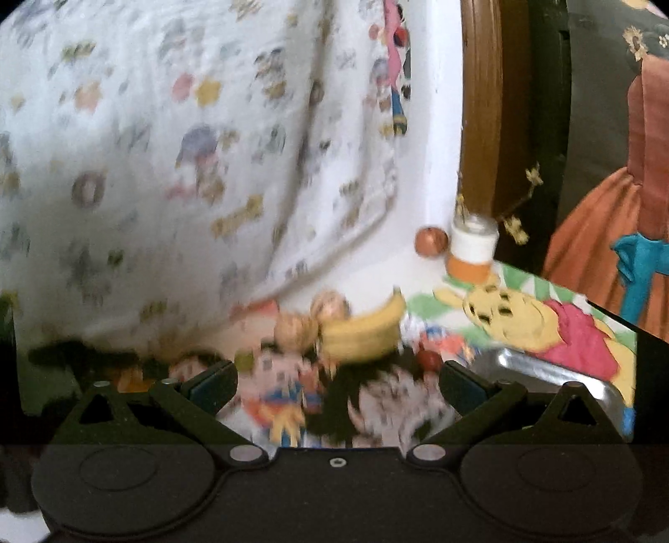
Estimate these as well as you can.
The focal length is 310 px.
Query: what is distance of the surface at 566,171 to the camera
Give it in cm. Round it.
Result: It's 54 centimeters away.
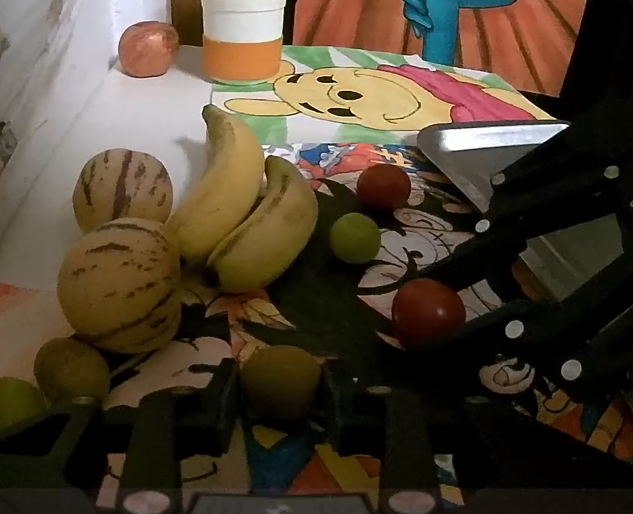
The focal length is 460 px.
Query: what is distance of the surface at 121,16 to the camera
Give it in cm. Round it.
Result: It's 43 centimeters away.
